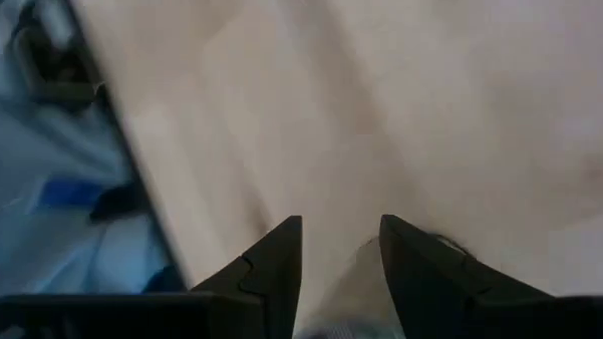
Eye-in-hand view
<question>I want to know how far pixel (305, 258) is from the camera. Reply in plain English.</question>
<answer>I'd estimate 0.207 m.</answer>
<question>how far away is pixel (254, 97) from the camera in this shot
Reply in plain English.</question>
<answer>Around 0.209 m.</answer>
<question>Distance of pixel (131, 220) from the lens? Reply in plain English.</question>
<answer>Somewhere near 0.278 m.</answer>
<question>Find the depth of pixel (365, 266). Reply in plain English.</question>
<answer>0.189 m, roughly.</answer>
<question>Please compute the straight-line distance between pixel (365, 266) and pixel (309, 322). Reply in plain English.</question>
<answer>~0.059 m</answer>
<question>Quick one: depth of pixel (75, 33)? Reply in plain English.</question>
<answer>0.275 m, roughly.</answer>
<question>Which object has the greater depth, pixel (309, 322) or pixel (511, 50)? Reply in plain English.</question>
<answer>The farther one is pixel (309, 322).</answer>
